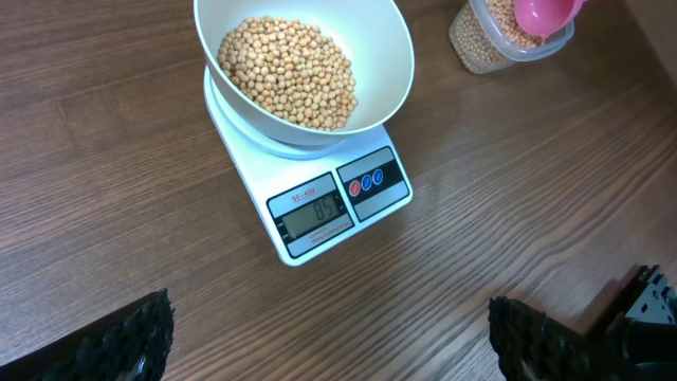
Sideways adjustment for the white scale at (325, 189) in cm?
Something like 1.2 cm to the left.
Sideways adjustment for the white bowl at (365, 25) in cm?
Something like 2.4 cm to the right.
Sideways adjustment for the pink scoop in cm?
Something like 22.6 cm to the right.
How far in front of the end effector tip, along its axis, is the white bowl in cm?
About 27.1 cm, forward only.
What is the remaining forward travel for the fingers to reach the pink scoop in cm?
Roughly 35.7 cm ahead of the tips.
What distance along the pointing axis separates the jaws from the white scale in cm?
Something like 20.6 cm.
